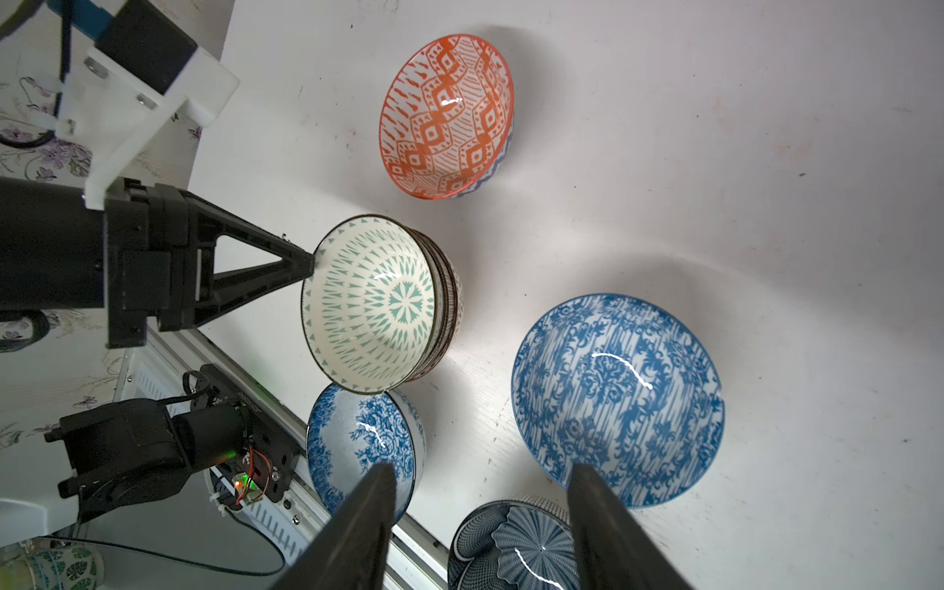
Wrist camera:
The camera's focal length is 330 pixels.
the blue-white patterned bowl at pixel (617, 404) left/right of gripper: right
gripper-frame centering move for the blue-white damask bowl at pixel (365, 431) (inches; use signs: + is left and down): (4.2, 6.6)
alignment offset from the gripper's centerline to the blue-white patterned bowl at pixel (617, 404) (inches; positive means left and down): (-4.0, 3.3)
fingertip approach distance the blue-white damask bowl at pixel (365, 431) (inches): 6.7
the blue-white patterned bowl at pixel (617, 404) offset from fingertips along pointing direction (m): 0.117
